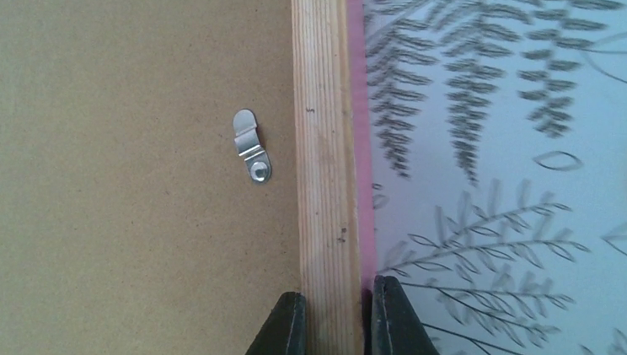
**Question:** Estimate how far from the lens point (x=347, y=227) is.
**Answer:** 3.5in

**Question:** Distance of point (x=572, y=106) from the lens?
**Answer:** 3.5in

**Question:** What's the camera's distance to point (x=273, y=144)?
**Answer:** 4.5in

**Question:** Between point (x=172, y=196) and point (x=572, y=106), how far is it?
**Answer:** 4.7in

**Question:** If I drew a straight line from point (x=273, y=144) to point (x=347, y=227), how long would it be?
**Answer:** 1.6in

